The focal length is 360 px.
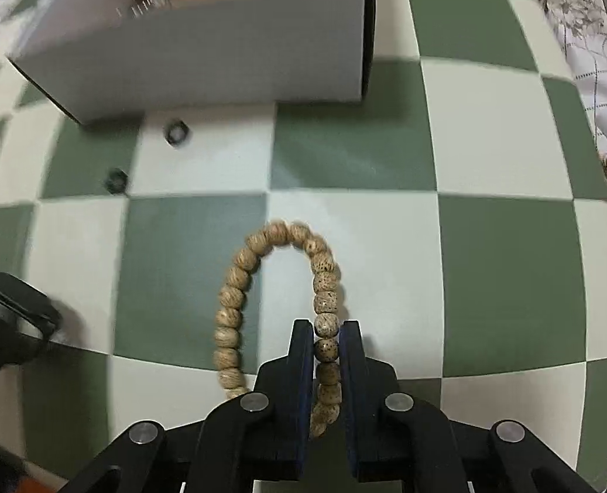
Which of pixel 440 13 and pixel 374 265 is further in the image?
pixel 440 13

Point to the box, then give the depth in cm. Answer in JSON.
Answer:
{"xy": [210, 52], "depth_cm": 13.6}

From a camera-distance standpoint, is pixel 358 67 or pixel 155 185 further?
pixel 155 185

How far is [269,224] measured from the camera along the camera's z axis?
15.2 centimetres

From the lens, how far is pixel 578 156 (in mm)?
147

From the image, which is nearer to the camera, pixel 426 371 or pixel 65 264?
pixel 426 371

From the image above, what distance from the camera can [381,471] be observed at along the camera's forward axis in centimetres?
6.1

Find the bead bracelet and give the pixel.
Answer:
(234, 298)

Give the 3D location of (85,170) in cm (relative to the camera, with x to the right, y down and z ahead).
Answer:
(-12.7, -4.3, 17.8)

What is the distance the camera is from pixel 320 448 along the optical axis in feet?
0.433

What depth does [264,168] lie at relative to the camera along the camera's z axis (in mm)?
163

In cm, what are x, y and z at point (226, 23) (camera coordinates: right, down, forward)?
(-3.1, -8.6, 11.9)

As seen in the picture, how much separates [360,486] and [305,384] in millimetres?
81

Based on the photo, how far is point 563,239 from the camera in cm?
13.9

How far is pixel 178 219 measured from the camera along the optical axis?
163 mm

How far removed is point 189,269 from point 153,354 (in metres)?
0.043

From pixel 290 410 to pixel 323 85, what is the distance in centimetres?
13.8

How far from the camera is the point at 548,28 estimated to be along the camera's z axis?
0.551 feet

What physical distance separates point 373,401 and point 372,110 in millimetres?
135
